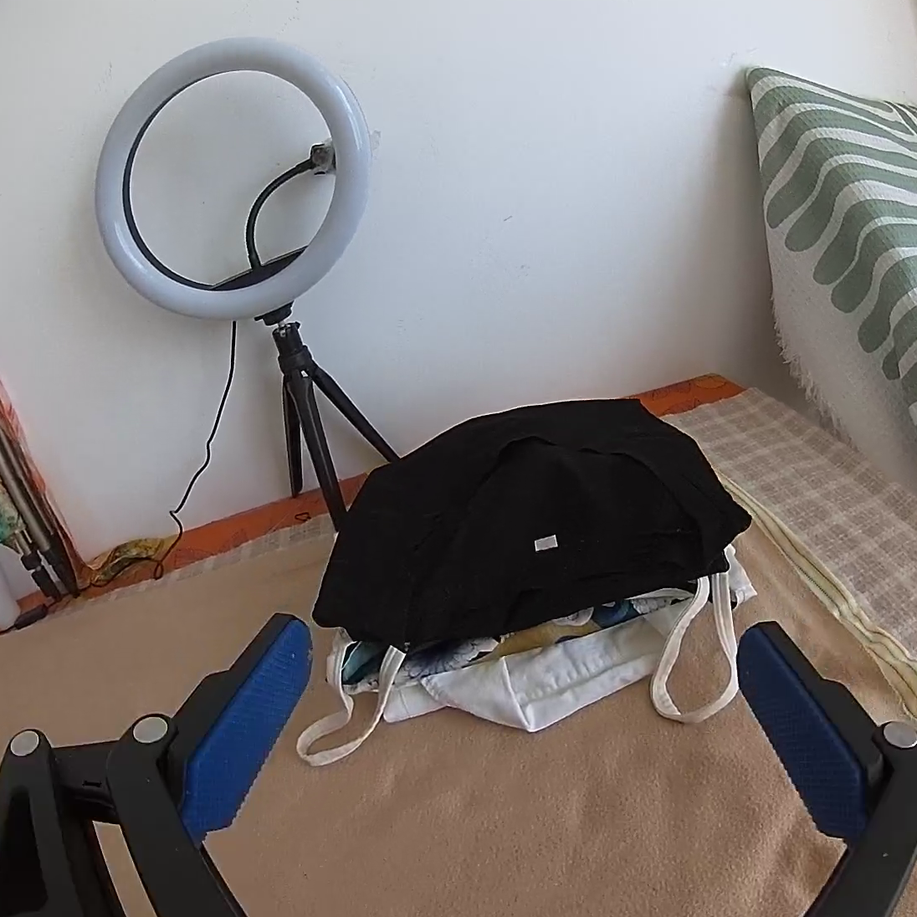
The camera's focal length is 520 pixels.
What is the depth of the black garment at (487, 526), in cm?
33.4
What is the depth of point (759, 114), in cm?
43.3
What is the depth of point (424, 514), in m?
0.330
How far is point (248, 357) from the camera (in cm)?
45.5
